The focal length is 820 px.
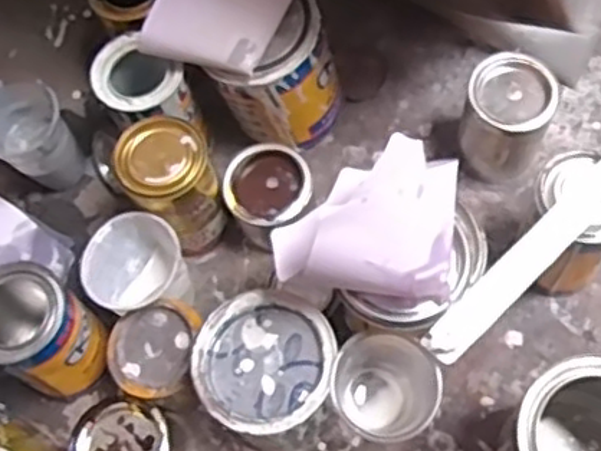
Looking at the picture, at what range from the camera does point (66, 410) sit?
72.3 centimetres

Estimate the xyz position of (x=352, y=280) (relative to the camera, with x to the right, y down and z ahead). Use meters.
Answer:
(0.034, 0.035, 0.526)

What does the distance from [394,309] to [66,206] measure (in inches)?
14.57

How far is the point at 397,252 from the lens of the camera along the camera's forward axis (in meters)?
0.520

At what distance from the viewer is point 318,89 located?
27.69 inches

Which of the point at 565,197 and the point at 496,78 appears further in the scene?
the point at 496,78

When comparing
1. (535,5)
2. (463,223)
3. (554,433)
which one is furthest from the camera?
(535,5)

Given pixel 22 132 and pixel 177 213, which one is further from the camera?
pixel 22 132

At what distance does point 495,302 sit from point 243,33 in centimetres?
28.5

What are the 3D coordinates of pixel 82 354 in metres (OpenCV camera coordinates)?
(-0.169, 0.099, 0.657)

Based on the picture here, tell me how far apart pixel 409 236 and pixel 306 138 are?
265 mm

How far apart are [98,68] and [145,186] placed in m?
0.126

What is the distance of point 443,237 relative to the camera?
53.4 centimetres

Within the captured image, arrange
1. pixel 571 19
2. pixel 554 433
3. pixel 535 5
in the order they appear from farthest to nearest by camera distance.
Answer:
pixel 535 5 > pixel 571 19 > pixel 554 433

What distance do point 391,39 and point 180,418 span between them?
41.9cm

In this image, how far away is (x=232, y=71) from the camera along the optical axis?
64.3cm

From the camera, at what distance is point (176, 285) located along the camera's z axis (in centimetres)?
67.1

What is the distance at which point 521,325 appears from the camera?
0.698 meters

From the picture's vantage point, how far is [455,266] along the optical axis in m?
0.570

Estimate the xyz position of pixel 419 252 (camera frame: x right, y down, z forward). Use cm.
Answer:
(7.6, 1.7, 52.6)

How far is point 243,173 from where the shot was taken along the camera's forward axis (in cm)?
69.8

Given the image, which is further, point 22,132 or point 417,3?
point 417,3

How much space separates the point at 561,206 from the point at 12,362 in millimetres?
409
